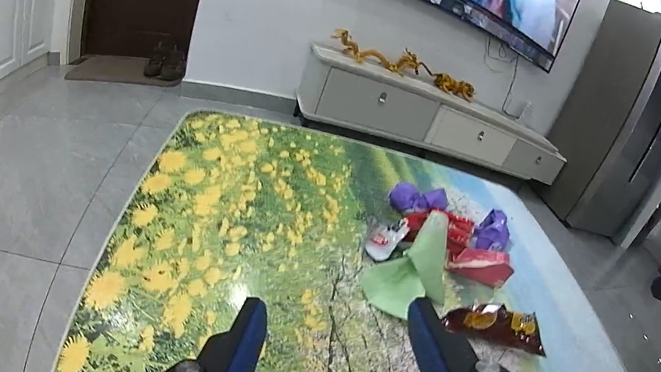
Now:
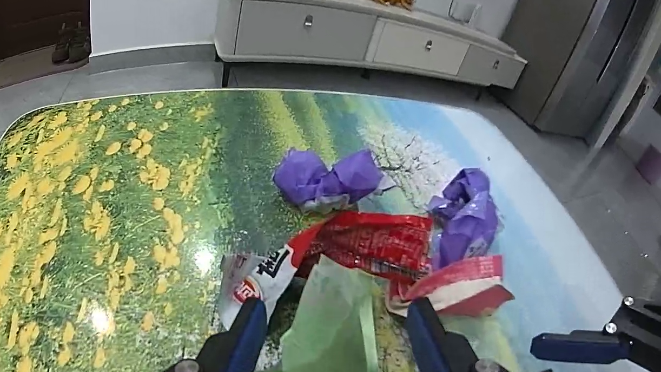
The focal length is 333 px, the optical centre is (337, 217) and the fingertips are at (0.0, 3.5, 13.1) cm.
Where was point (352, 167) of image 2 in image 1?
[434, 195]
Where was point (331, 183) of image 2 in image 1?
[422, 202]
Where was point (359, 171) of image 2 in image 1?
[438, 199]
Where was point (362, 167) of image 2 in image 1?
[439, 197]
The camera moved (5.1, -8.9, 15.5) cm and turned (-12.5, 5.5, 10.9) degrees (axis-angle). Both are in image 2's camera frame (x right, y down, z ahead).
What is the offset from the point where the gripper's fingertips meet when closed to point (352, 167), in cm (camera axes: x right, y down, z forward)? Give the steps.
Match in image 1: (434, 195)
Lens distortion: small
Without the rotation = (434, 195) rotated by (12.5, -5.5, -10.9) degrees = (391, 106)
Shift in y = 106 - 167 = -61 px
Pixels from centre = 106 - 217 = -111 px
Depth = (focal length · move down - pixels from centre · move ahead) / shift = (333 · (-8.9) - (-111) · 15.5) / (-61) = (-2963.7 - (-1720.5)) / (-61) = -1243.2 / (-61) = 20.4 cm
Right of the camera = (x - centre x) · depth / focal length = (352 - 337) · 20.4 / 333 = 0.9 cm
Down from the camera = (y - centre y) · depth / focal length = (167 - 217) · 20.4 / 333 = -3.1 cm
From the fingertips = (right, down, depth) - fingertips = (0.9, -3.1, 20.4) - (0.0, 3.5, 13.1) = (0.9, -6.6, 7.3) cm
Between the fingers? no
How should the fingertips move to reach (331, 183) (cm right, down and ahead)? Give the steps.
Match in image 1: (422, 202)
Lens distortion: small
Without the rotation = (422, 202) rotated by (12.5, -5.5, -10.9) degrees = (380, 115)
Shift in y = 115 - 183 = -68 px
Pixels from centre = 115 - 217 = -102 px
Depth = (focal length · move down - pixels from centre · move ahead) / shift = (333 · (-8.9) - (-102) · 15.5) / (-68) = (-2963.7 - (-1581)) / (-68) = -1382.7 / (-68) = 20.3 cm
Right of the camera = (x - centre x) · depth / focal length = (331 - 337) · 20.3 / 333 = -0.4 cm
Down from the camera = (y - centre y) · depth / focal length = (183 - 217) · 20.3 / 333 = -2.1 cm
From the fingertips = (right, down, depth) - fingertips = (-0.4, -2.1, 20.3) - (0.0, 3.5, 13.1) = (-0.4, -5.6, 7.2) cm
Between the fingers? no
